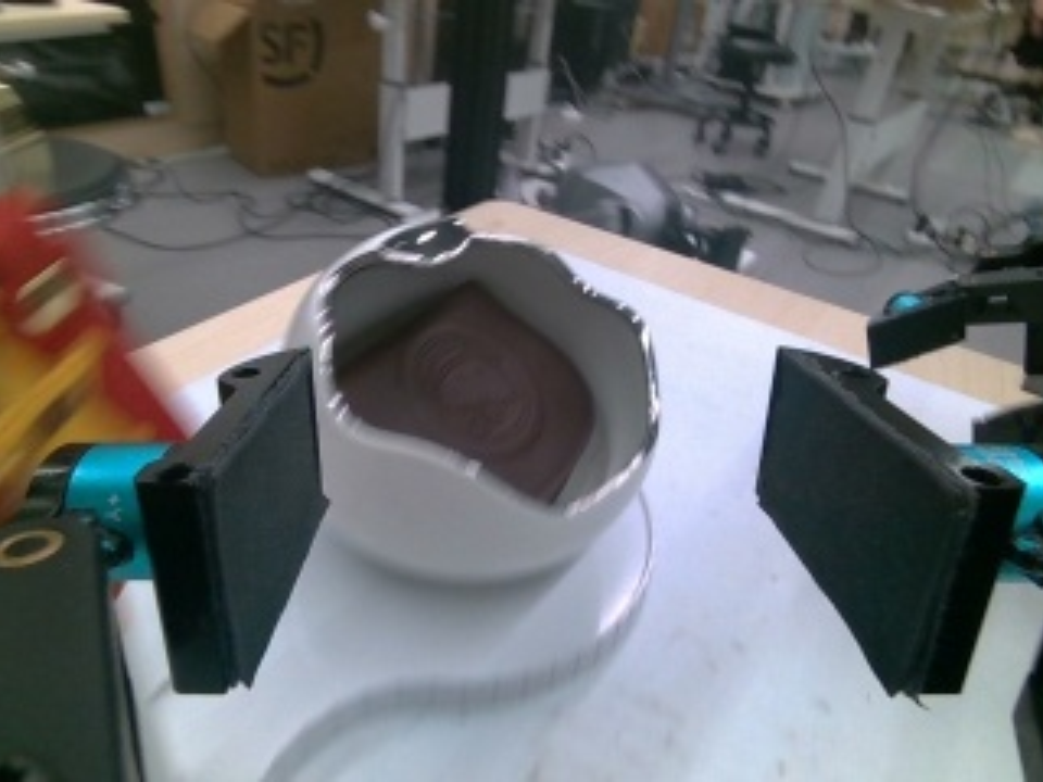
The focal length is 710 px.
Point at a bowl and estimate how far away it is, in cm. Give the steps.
Pixel: (480, 441)
Opposite edges: (443, 223), (519, 573)
Span in the image = sqrt((519 - 443)^2 + (573 - 223)^2) = 358 px
True span ≈ 12.6 cm
Distance from the camera = focal length * true span / span in the image = 710 * 12.6 / 358 = 25.0 cm
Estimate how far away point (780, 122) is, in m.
3.575
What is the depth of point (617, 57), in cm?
375.2
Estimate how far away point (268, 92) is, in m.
2.233
